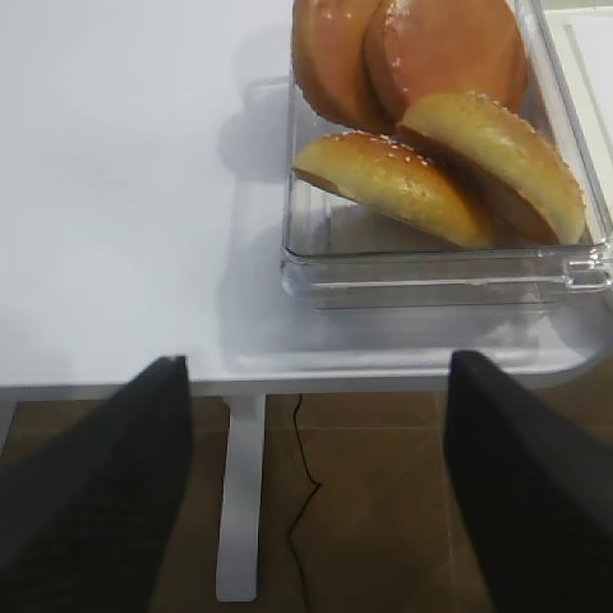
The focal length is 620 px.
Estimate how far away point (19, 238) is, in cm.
34.5
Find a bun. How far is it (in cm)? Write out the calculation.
Location: (374, 171)
Endpoints: (310, 144), (493, 222)
Apparent span = sqrt((493 - 310)**2 + (222 - 144)**2) = 199 px
Real span ~ 8.2 cm
Distance = focal length * real span / apparent span = 620 * 8.2 / 199 = 25.5 cm
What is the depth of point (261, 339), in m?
0.296
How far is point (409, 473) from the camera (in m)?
1.092
